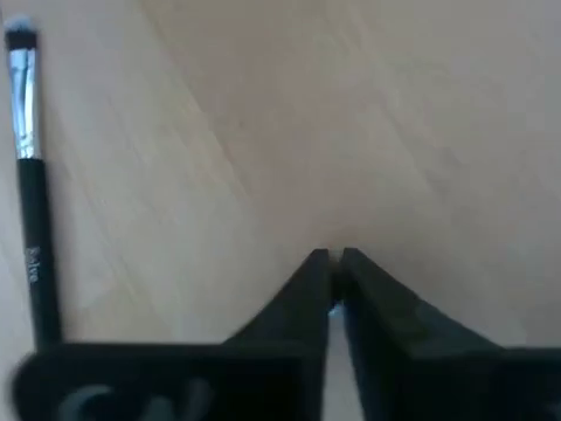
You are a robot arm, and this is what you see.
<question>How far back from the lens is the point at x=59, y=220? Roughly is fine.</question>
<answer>14 centimetres</answer>
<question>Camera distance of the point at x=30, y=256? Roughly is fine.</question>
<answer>14 centimetres</answer>
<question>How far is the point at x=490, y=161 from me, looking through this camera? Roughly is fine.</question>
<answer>10 centimetres</answer>
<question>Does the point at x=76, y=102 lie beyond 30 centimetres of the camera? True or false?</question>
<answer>False</answer>
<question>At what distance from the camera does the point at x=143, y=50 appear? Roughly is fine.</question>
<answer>13 centimetres</answer>
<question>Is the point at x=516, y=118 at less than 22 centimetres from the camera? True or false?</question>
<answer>True</answer>
